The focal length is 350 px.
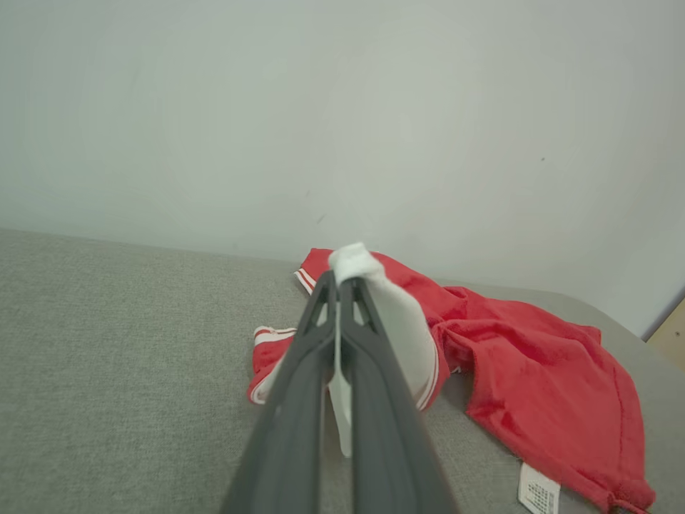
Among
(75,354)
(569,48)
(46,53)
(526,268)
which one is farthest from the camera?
(526,268)

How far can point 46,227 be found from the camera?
0.41 metres

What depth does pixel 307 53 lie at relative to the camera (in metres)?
0.42

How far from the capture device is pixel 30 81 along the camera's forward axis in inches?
13.38

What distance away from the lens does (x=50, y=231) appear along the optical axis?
0.42 m

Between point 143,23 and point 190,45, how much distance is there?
0.159ft

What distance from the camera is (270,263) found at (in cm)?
37.4

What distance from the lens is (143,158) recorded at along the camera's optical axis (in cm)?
41.4

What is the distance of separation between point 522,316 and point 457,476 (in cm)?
24.4

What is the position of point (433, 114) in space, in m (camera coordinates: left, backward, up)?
(-0.134, -0.516, 0.211)

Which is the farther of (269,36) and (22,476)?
(269,36)

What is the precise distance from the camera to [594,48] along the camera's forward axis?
0.55m

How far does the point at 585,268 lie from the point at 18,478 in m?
1.01

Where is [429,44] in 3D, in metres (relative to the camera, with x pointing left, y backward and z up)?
(-0.116, -0.463, 0.285)

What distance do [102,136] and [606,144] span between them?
83.5 centimetres

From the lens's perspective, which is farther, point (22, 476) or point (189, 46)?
point (189, 46)

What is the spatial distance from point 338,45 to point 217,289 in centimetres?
33.5

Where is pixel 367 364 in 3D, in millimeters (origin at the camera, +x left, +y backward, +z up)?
(-5, -73, -22)

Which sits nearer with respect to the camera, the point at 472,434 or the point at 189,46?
the point at 472,434

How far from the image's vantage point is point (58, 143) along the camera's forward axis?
376mm

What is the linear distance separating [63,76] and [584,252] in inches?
39.01

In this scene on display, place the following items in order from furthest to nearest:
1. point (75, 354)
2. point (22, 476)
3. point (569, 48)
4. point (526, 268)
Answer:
point (526, 268), point (569, 48), point (75, 354), point (22, 476)

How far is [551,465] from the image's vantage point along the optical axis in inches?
9.01
